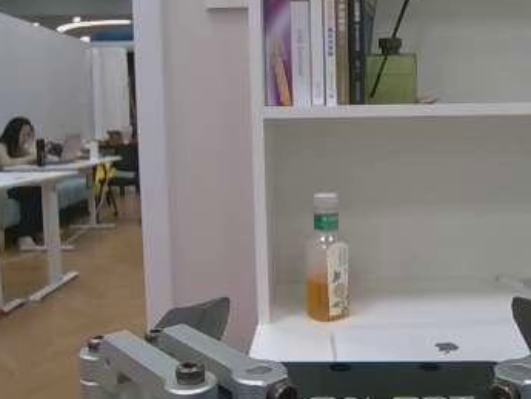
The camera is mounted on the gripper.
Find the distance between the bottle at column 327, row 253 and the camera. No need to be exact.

37 inches

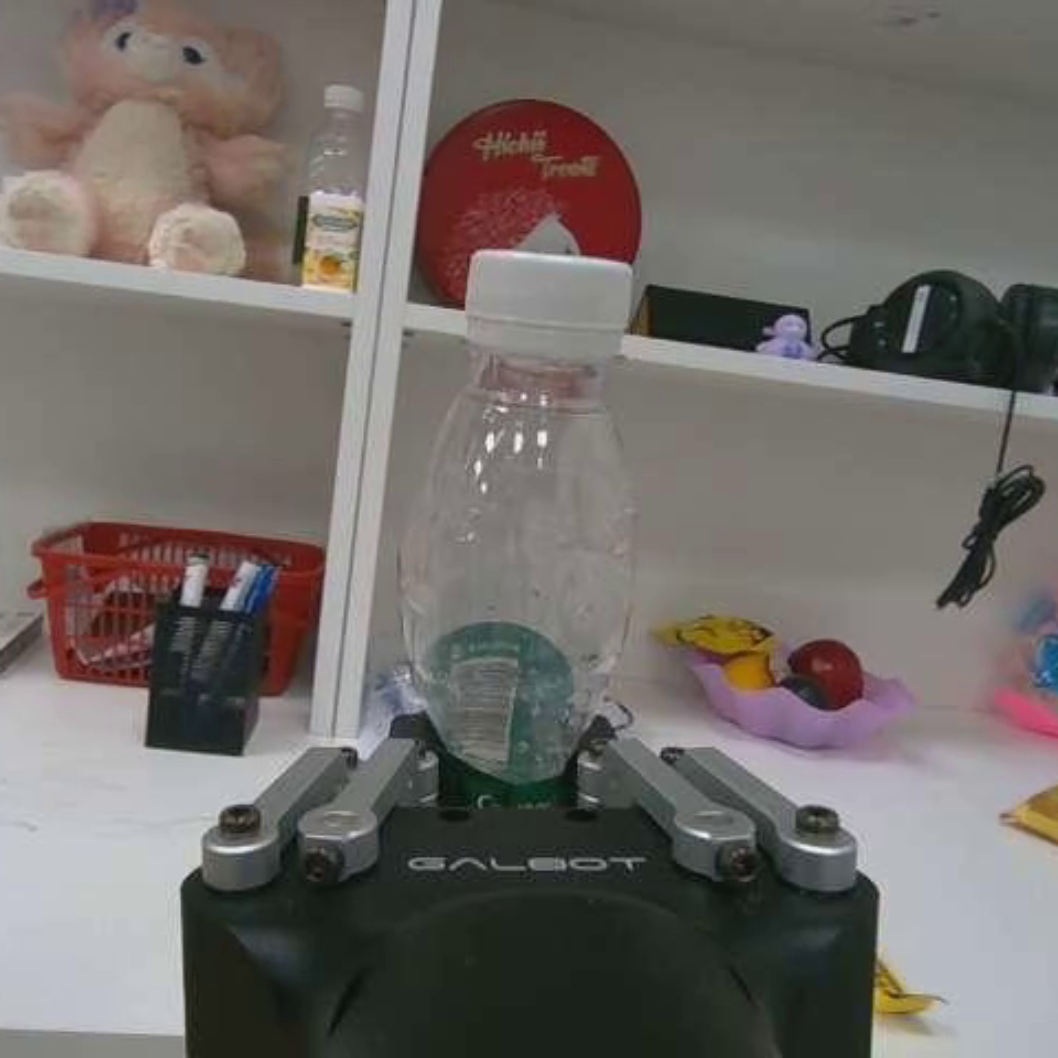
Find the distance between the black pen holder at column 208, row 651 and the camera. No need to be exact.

24 inches

